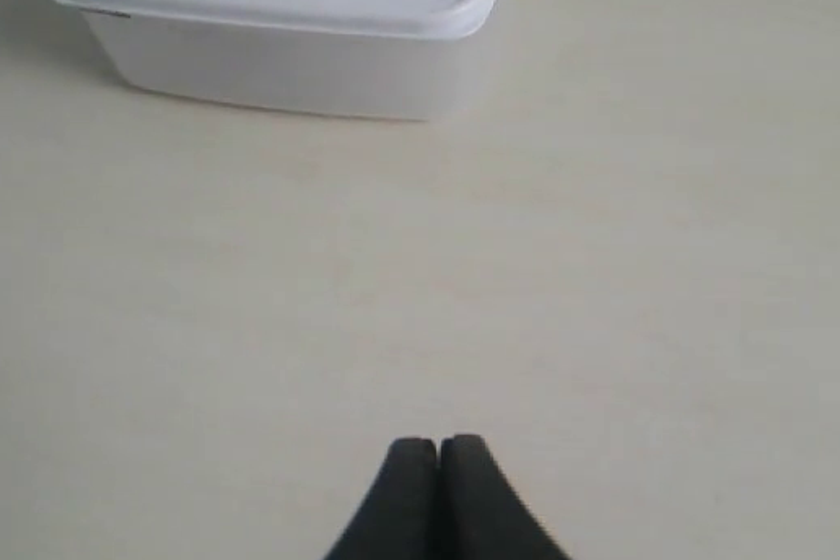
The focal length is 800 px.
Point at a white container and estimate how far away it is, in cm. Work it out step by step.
Pixel: (300, 12)
Endpoints: (85, 16), (489, 16)
Size in the image = 489 - 85 = 404 px
Actual size ≈ 16.5 cm
Distance = focal length · actual size / size in the image = 800 · 16.5 / 404 = 32.7 cm
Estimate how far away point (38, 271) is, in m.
0.337
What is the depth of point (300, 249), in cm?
33.0
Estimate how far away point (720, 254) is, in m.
0.311
